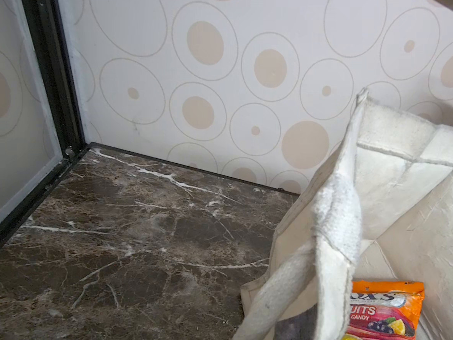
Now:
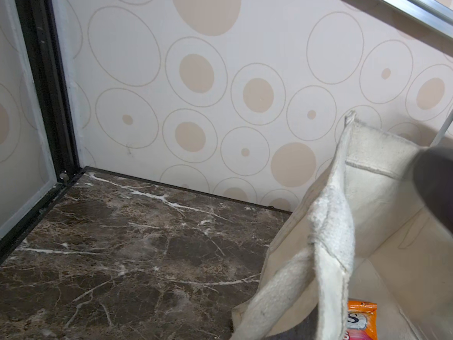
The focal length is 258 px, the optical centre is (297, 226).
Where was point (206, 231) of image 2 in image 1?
[214, 212]
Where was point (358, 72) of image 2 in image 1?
[378, 45]
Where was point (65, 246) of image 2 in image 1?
[71, 224]
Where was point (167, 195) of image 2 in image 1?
[174, 174]
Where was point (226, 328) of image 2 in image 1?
[235, 313]
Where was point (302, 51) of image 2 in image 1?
[319, 19]
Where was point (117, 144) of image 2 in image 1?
[122, 120]
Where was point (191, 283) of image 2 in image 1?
[199, 265]
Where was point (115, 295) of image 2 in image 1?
[123, 276]
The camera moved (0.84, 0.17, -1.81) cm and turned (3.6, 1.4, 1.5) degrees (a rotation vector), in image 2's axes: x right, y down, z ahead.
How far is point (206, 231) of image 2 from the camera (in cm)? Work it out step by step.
Same point in image 1: (214, 212)
Lens distortion: small
Corrected for the turn = (214, 212) rotated by (-3.6, -1.4, -1.5) degrees = (207, 230)
Parallax in x = 207 - 206 = 1 px, too small to triangulate
Estimated depth ≈ 48.4 cm
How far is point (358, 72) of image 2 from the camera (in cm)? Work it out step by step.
Same point in image 1: (378, 45)
Lens distortion: small, but non-square pixels can throw off triangulation
Estimated depth ≈ 49.3 cm
